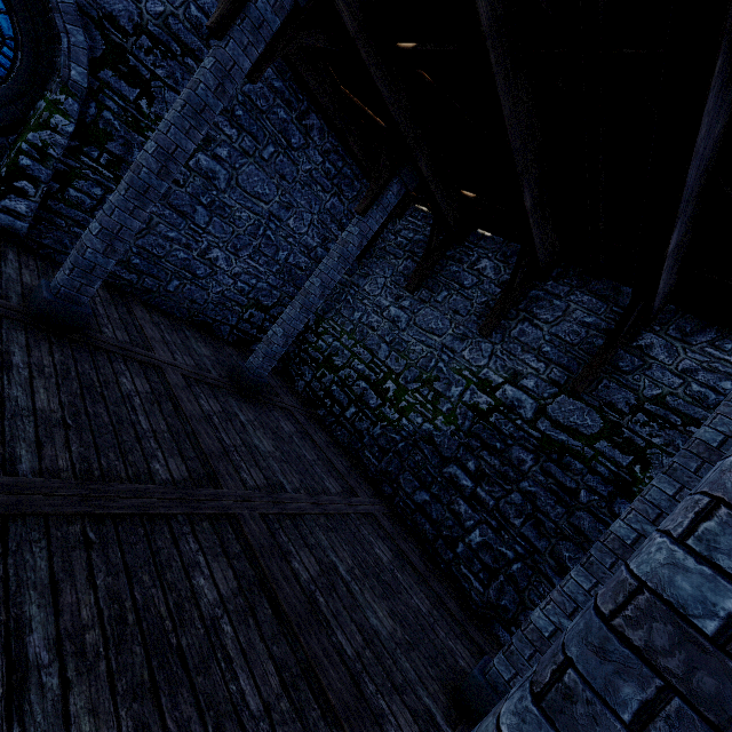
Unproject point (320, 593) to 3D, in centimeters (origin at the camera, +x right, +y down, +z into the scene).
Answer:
(-47, 238, 384)

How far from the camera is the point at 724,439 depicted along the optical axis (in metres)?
3.43

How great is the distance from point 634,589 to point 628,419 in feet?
20.0

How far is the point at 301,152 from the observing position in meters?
8.29

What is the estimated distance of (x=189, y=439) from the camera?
4656 millimetres

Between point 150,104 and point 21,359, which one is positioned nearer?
point 21,359

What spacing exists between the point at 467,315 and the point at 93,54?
7.79m

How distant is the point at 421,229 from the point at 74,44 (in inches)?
283

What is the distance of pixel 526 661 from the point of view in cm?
364

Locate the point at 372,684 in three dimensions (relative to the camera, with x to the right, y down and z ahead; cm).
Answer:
(6, 285, 328)

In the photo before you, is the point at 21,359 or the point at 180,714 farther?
the point at 21,359

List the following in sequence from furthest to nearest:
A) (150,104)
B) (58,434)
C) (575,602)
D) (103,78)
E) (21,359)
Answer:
(150,104) → (103,78) → (21,359) → (575,602) → (58,434)

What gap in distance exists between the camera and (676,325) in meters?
6.07

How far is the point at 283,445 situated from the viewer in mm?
6371

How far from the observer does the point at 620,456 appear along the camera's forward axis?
232 inches

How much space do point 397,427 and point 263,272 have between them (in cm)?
512

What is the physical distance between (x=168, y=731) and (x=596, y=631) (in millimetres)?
2434

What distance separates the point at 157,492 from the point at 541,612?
3.99 m

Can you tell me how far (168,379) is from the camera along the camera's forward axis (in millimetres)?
5578

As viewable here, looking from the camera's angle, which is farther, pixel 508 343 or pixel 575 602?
pixel 508 343

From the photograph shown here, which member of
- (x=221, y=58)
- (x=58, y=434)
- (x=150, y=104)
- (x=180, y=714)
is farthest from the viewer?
(x=150, y=104)

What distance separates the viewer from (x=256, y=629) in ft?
9.77

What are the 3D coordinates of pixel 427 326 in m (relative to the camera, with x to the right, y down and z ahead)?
(1.43, -0.92, 8.54)
